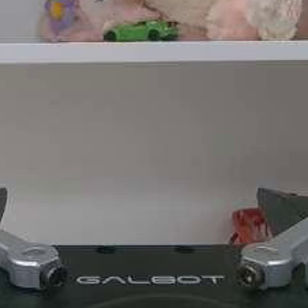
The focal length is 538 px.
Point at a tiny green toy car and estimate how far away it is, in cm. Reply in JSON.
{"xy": [145, 30], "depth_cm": 55.5}
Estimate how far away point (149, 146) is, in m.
0.736
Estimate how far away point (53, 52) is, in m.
0.484
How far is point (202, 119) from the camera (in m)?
0.740
